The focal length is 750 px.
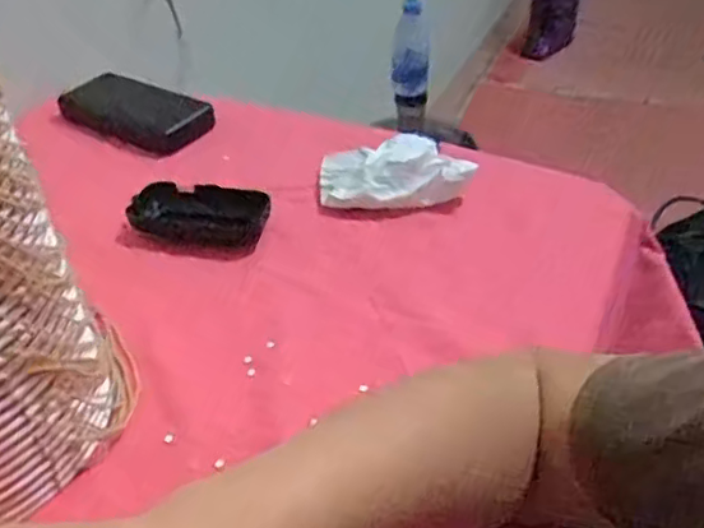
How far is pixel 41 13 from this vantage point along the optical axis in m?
1.002

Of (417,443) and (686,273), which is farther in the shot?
(686,273)

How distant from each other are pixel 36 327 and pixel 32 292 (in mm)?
19

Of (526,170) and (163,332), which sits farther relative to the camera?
(526,170)

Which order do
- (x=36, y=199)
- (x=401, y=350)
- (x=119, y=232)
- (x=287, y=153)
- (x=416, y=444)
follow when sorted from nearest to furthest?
(x=416, y=444), (x=36, y=199), (x=401, y=350), (x=119, y=232), (x=287, y=153)

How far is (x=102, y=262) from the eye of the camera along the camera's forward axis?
1.899 feet

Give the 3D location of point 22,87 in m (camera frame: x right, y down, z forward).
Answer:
(-0.489, -0.262, 1.106)

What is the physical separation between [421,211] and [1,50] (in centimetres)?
75.8

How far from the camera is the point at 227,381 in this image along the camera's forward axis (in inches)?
18.86

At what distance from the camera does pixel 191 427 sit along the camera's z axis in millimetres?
449

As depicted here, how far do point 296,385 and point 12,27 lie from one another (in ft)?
2.692

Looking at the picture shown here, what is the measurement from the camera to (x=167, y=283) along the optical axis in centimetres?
55.4

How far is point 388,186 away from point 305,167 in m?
0.083

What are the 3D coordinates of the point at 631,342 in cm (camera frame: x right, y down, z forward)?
(23.5, 6.6, 63.5)

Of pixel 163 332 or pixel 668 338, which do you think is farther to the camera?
pixel 668 338

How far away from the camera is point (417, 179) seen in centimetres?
61.1

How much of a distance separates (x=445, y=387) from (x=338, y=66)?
963mm

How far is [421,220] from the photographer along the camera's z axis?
0.617 meters

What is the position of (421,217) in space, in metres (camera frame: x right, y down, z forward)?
(0.057, -0.038, 0.616)

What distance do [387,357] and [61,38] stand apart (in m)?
0.777

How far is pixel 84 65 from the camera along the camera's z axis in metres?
1.060

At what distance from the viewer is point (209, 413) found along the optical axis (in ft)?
1.503

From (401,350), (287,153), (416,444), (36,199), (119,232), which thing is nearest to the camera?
(416,444)
